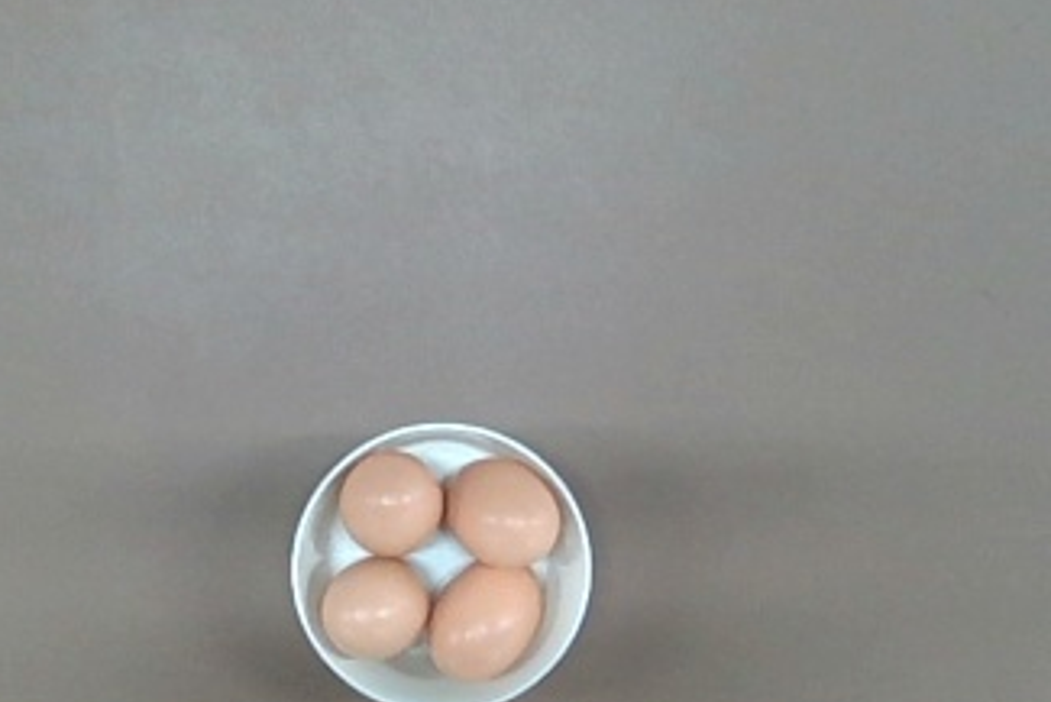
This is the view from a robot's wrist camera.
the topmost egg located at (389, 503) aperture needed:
0.040 m
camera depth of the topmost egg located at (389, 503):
0.492 m
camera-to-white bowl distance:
0.520 m
